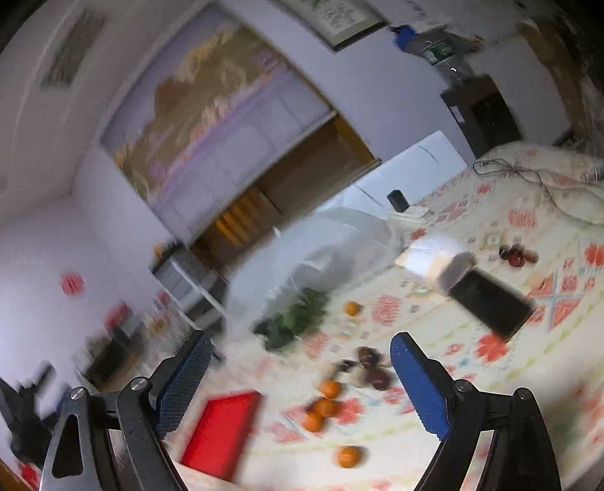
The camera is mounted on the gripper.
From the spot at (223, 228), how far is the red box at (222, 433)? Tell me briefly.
Looks like 165.5 centimetres.

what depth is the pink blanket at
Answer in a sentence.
I don't see any pink blanket in this image.

